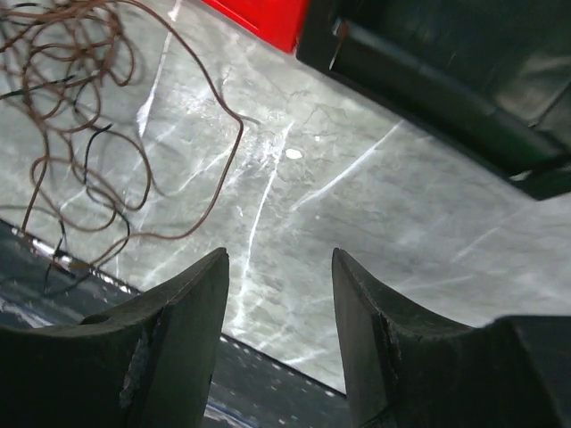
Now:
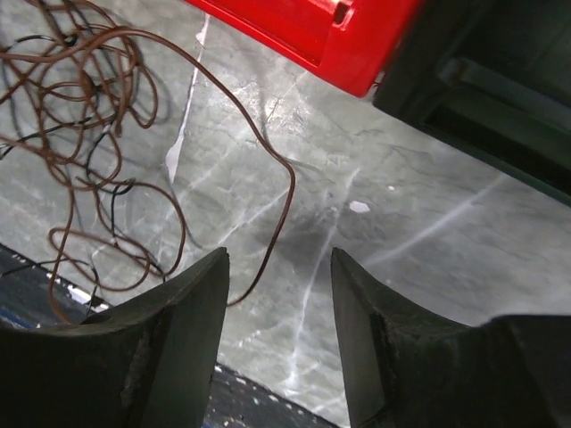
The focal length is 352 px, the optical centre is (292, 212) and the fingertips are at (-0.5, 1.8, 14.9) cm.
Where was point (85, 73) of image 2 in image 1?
[72, 39]
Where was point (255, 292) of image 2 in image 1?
[208, 233]
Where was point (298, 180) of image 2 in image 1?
[246, 131]
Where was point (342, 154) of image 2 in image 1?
[280, 111]
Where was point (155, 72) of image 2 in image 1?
[133, 41]
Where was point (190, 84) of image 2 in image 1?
[162, 52]
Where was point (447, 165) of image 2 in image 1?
[356, 119]
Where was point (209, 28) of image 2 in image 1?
[180, 8]
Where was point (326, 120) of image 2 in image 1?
[268, 83]
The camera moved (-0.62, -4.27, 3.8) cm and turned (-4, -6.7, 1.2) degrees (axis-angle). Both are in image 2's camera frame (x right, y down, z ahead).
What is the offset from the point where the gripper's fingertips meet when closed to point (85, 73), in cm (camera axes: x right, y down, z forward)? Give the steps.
Same point in image 1: (72, 39)
Lens distortion: small
With the camera's turn undone = (72, 39) rotated by (4, 6.7, -1.2) degrees = (115, 24)
Disparity in y = 24 - 73 = -49 px
Pixels from centre = 24 - 212 = -188 px
Depth = (focal length * move down - pixels from centre * move ahead) / disparity = (352 * (-4.27) - (-188) * 3.8) / (-49) = (-1503.04 - (-714.4)) / (-49) = -788.64 / (-49) = 16.1 cm
Right of the camera = (x - centre x) * depth / focal length = (85 - 292) * 16.1 / 352 = -9.5 cm
Down from the camera = (y - centre y) * depth / focal length = (73 - 212) * 16.1 / 352 = -6.4 cm
From the fingertips = (right, down, depth) - fingertips = (-9.5, -6.4, 16.1) - (-0.5, 1.8, 14.9) = (-9.0, -8.2, 1.2) cm
Between the fingers? no
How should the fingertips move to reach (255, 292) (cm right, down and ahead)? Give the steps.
Same point in image 1: (208, 233)
Lens distortion: small
With the camera's turn undone = (208, 233) rotated by (4, 6.7, -1.2) degrees = (251, 209)
Disparity in y = 209 - 292 = -83 px
Pixels from centre = 209 - 212 = -3 px
Depth = (focal length * move down - pixels from centre * move ahead) / disparity = (352 * (-4.27) - (-3) * 3.8) / (-83) = (-1503.04 - (-11.4)) / (-83) = -1491.64 / (-83) = 18.0 cm
Right of the camera = (x - centre x) * depth / focal length = (255 - 292) * 18.0 / 352 = -1.9 cm
Down from the camera = (y - centre y) * depth / focal length = (292 - 212) * 18.0 / 352 = 4.1 cm
From the fingertips = (right, down, depth) - fingertips = (-1.9, 4.1, 18.0) - (-0.5, 1.8, 14.9) = (-1.4, 2.3, 3.1) cm
Between the fingers? no
